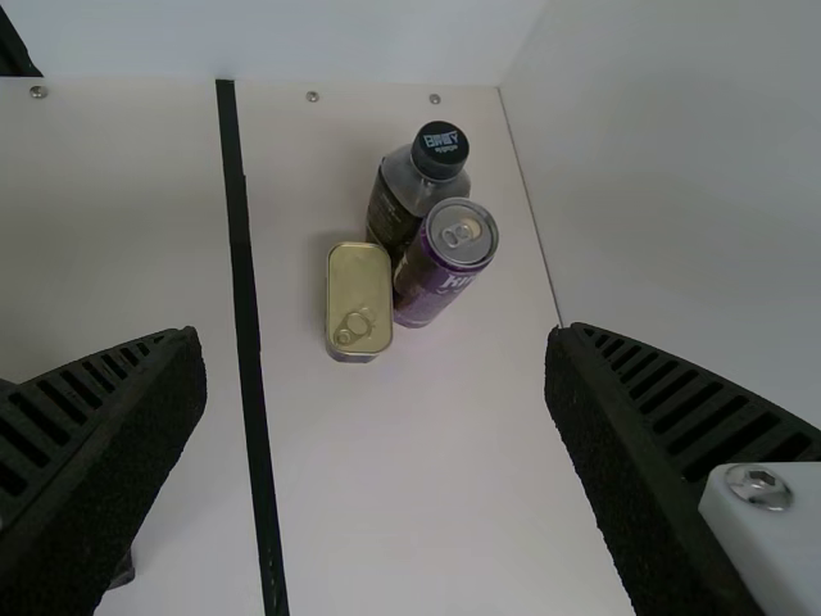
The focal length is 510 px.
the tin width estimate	6 centimeters
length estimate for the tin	10 centimeters
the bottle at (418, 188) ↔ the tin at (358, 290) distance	11 centimeters
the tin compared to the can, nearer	the can
